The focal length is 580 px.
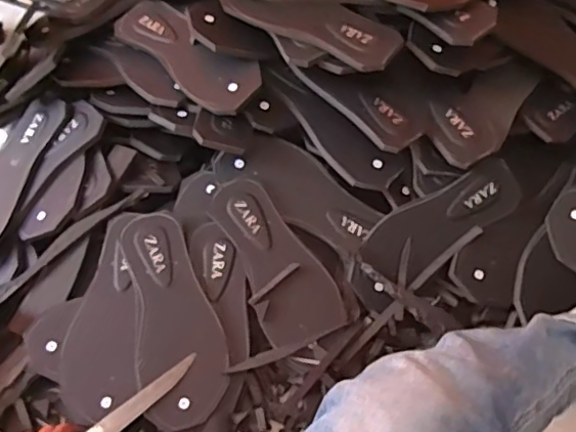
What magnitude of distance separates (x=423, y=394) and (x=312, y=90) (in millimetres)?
459

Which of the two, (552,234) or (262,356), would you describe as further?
(552,234)

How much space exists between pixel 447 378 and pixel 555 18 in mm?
598

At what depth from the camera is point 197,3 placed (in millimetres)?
783

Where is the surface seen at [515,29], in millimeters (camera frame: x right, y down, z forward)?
(305, -251, 779)

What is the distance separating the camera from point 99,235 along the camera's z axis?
71.9 centimetres

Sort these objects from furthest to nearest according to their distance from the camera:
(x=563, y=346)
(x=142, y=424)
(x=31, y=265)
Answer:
(x=31, y=265)
(x=142, y=424)
(x=563, y=346)

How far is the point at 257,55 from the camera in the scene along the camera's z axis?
2.442ft

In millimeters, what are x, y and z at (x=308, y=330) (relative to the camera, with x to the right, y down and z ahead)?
(24, 133, 681)

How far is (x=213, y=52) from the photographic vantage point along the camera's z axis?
2.455 ft

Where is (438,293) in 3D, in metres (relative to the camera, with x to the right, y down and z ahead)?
(0.187, 0.096, 0.727)

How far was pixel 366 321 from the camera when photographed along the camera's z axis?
70.9 centimetres

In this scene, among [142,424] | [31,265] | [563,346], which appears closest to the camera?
[563,346]

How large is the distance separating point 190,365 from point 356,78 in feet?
1.320

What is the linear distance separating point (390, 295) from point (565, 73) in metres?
0.381

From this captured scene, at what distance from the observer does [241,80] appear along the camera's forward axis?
738 mm

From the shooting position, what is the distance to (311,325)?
684 millimetres

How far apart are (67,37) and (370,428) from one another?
0.687m

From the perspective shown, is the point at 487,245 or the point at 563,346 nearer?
the point at 563,346

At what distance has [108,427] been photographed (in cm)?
60.4

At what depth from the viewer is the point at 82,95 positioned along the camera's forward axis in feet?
2.601

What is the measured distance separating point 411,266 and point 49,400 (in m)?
0.456
